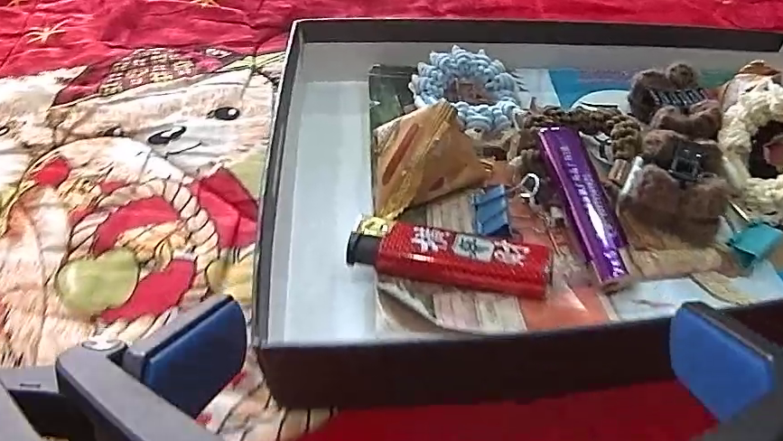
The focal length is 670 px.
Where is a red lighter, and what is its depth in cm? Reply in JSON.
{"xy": [399, 249], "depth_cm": 26.6}
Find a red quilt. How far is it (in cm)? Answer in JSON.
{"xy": [78, 16], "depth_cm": 43.2}
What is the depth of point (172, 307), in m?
0.25
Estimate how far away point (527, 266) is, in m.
0.27
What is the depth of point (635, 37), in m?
0.40
